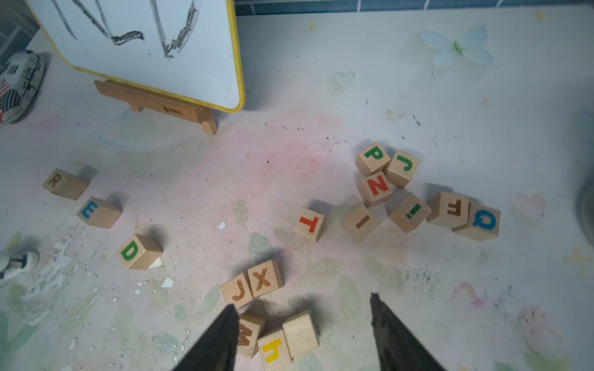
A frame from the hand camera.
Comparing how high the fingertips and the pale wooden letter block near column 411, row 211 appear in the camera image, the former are lower.
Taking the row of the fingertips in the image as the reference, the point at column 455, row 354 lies below it.
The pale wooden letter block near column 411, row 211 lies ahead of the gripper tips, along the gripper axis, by 6 inches.
